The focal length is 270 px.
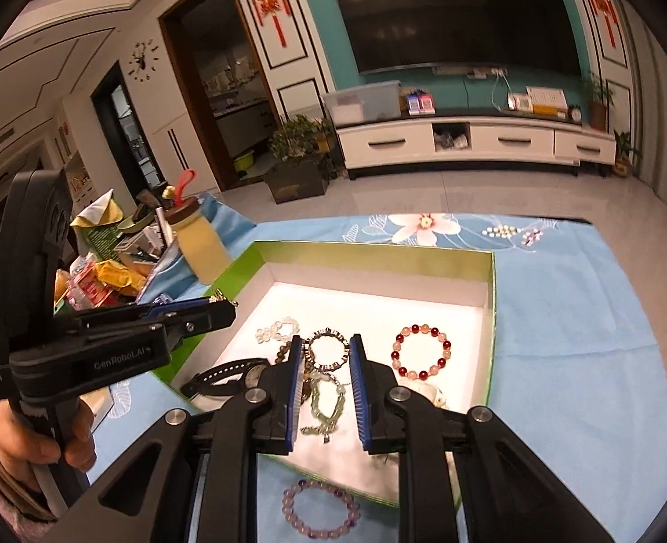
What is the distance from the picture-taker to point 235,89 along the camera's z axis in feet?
10.478

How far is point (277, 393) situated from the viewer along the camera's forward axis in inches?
3.26

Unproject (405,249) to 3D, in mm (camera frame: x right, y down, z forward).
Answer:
(67, -20, 245)

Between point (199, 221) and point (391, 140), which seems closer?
point (199, 221)

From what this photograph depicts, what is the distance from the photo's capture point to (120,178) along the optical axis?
106.17 inches

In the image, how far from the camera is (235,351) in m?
0.290

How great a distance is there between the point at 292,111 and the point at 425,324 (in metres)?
2.056

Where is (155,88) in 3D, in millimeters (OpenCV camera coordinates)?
(-1788, -1864, 1810)

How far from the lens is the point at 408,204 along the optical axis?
1.376 m

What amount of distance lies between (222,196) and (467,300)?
264.7 centimetres

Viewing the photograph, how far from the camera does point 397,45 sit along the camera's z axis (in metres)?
1.272

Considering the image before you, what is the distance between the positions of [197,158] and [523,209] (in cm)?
277.2

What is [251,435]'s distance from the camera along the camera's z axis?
0.064 m

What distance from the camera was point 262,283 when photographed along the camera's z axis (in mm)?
348

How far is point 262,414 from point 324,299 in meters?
0.250

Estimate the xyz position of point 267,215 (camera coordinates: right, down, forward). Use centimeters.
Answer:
(-43.5, -36.7, 172.5)

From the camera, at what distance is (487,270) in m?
0.218

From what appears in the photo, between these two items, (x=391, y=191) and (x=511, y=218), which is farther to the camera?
(x=391, y=191)

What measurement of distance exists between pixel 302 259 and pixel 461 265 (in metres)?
0.176

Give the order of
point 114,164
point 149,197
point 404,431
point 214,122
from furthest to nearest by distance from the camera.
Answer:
point 114,164 → point 214,122 → point 149,197 → point 404,431

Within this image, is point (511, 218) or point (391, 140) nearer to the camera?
point (511, 218)

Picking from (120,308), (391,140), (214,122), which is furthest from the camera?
(214,122)

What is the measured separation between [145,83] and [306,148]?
81.08 inches
